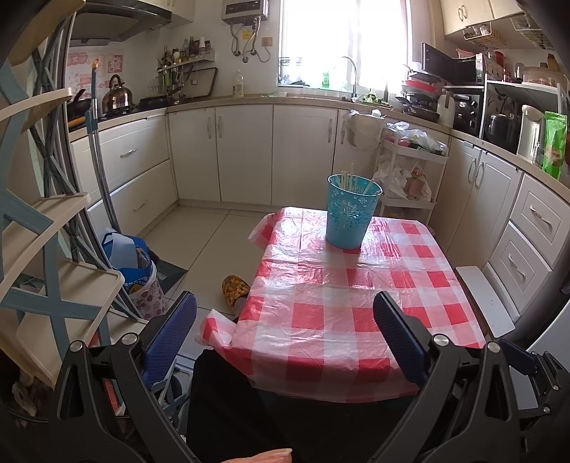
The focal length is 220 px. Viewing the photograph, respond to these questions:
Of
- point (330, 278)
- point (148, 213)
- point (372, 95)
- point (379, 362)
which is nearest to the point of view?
point (379, 362)

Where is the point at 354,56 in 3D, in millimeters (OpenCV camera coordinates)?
(579, -1436, 1301)

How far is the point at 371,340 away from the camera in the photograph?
12.55 inches

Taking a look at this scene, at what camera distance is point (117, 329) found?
1.230ft

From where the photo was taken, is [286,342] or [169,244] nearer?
[286,342]

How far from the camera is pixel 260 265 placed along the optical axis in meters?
0.476

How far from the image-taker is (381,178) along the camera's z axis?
1025 mm

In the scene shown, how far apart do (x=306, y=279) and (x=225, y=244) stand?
0.876 meters

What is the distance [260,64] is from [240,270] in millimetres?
1551

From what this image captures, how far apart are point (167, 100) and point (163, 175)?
622mm

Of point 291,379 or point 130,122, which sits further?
point 130,122

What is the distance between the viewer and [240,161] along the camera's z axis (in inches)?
52.48

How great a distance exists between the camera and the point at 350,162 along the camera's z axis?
1.228 meters

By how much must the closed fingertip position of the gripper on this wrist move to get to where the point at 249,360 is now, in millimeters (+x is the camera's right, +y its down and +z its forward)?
(-53, 166, 166)

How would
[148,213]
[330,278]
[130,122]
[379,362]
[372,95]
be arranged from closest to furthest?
1. [379,362]
2. [330,278]
3. [130,122]
4. [372,95]
5. [148,213]

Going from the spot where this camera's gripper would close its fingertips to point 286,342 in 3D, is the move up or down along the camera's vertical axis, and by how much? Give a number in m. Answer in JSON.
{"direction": "down", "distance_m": 0.141}

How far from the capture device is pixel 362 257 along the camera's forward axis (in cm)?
51.4

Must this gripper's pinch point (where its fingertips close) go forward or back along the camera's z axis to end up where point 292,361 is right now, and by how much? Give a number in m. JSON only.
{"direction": "forward", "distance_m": 0.160}

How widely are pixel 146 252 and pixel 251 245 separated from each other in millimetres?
657

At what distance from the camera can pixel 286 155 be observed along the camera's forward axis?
1271 millimetres

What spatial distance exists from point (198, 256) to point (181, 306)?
3.695 feet

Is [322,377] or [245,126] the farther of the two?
[245,126]

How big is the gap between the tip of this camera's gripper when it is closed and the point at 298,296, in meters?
0.291

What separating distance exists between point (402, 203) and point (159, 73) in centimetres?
211.3

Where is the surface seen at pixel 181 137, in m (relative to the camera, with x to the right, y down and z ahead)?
(-0.688, -0.639, 1.274)

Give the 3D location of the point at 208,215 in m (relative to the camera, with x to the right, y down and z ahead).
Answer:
(-0.533, -0.114, 1.489)

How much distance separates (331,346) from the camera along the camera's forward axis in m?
0.314
